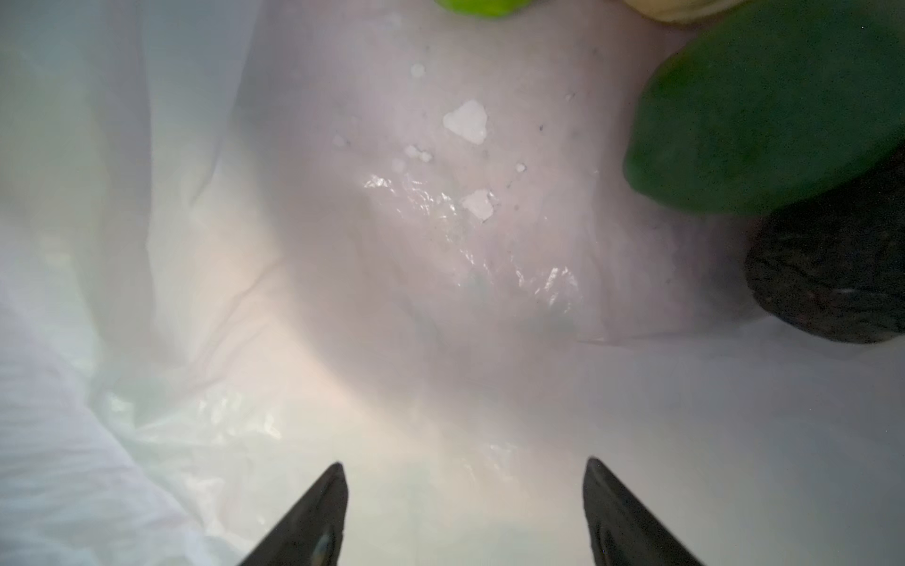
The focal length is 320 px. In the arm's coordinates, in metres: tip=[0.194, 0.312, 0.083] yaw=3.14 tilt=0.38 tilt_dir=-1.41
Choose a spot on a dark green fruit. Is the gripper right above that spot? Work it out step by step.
Dark green fruit: pixel (825, 264)
Spot straight below the gripper: (465, 386)
Error right in the picture: about 0.128 m
Error up in the picture: about 0.058 m
Picture right, in the arm's axes = (cos(yaw), sin(yaw)) = (cos(3.14), sin(3.14)) = (-1.000, 0.002)
Picture up, in the arm's axes = (-sin(yaw), cos(yaw)) = (-0.002, -1.000)
Move = error right * picture right + error up * picture up = 0.128 * (-1.000, 0.002) + 0.058 * (-0.002, -1.000) = (-0.128, -0.058) m
Goal = tip + move = (0.194, 0.312) + (-0.128, -0.058) = (0.066, 0.254) m
Length of the move = sqrt((-0.128)^2 + (-0.058)^2) = 0.141 m
Lined up (within 0.02 m)? 0.141 >= 0.02, so no
